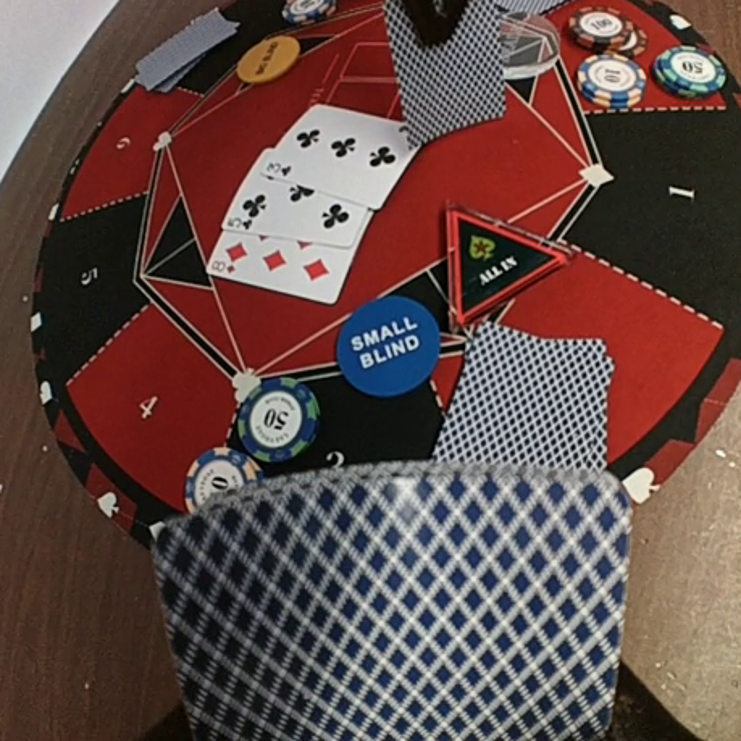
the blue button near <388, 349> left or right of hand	Left
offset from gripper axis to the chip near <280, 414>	6.4 cm to the left; 3.2 cm down
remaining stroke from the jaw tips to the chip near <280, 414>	15.0 cm
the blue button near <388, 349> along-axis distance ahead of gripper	16.5 cm
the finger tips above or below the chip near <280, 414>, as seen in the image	Below
